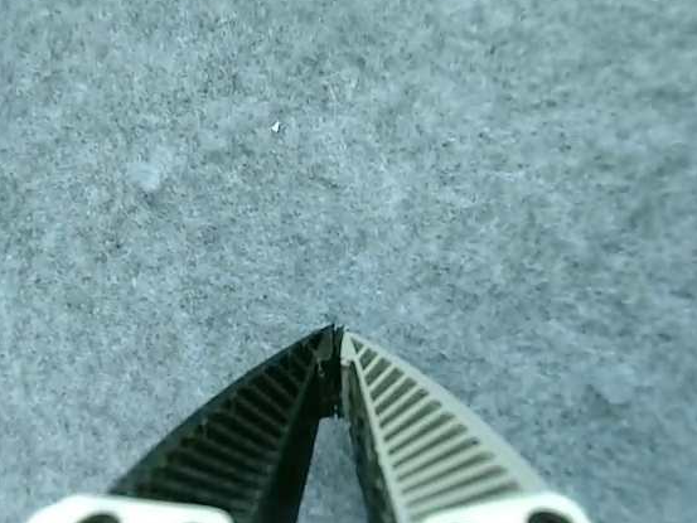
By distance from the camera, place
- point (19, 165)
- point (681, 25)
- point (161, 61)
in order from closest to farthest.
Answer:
point (681, 25), point (161, 61), point (19, 165)

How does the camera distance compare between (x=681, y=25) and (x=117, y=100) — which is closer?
(x=681, y=25)

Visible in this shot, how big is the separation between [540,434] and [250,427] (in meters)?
0.058

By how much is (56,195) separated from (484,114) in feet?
0.395

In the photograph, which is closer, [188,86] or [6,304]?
[188,86]

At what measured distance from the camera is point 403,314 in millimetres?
123

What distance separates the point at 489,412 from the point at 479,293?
25 millimetres

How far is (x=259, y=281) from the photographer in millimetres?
137

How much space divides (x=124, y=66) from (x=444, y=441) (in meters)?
0.127

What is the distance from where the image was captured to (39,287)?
166mm

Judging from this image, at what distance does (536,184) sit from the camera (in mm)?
113

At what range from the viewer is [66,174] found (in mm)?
161

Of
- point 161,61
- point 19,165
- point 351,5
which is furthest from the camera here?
point 19,165

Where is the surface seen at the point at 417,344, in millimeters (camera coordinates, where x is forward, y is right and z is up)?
(122, 15, -18)

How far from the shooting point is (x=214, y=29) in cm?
14.1

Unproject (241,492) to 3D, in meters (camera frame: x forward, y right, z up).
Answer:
(0.083, -0.016, -0.033)

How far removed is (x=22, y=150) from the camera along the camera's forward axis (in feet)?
0.552

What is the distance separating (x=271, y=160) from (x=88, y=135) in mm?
58

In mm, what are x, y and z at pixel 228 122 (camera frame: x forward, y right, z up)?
(140, -29, 34)

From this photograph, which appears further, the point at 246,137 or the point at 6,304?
the point at 6,304

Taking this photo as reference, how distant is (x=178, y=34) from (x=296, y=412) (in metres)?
0.101

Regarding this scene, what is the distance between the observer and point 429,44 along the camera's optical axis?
0.121 m

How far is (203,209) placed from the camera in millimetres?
143
